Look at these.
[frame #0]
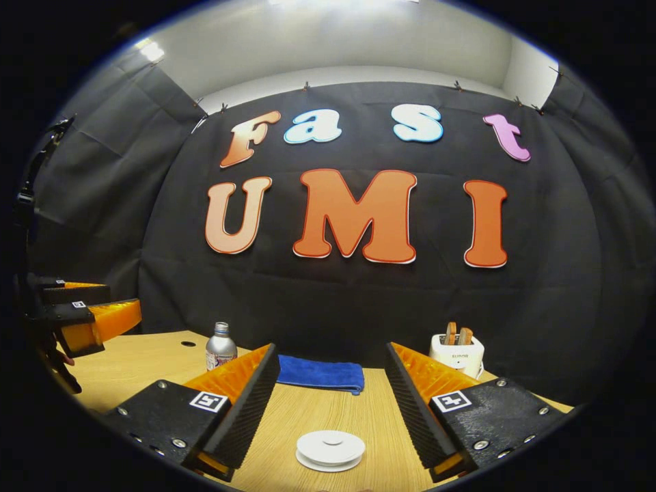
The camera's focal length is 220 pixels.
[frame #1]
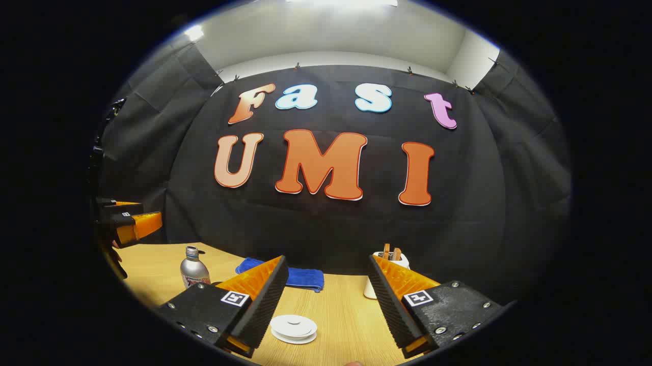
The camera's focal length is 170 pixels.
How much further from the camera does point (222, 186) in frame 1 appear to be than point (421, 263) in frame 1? Depth difference is 0.114 m.
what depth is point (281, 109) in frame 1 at 0.725 m, roughly.
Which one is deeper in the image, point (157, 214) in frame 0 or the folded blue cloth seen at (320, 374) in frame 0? That would be point (157, 214) in frame 0.
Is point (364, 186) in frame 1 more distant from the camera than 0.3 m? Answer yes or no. yes
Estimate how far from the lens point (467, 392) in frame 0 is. The camera is 0.058 m from point (467, 392) in frame 0.
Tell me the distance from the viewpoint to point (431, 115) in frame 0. It's about 0.642 m away.
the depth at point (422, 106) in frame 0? That's 0.663 m.
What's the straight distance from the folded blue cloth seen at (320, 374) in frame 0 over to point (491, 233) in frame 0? Looks like 0.680 m.
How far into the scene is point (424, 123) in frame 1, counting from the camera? 0.622 m.
